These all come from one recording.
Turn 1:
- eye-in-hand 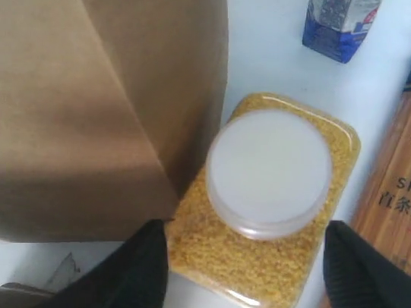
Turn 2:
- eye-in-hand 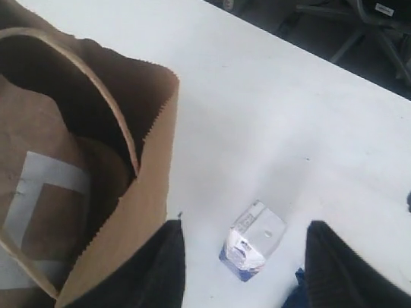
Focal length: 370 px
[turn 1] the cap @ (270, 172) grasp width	3.9 centimetres
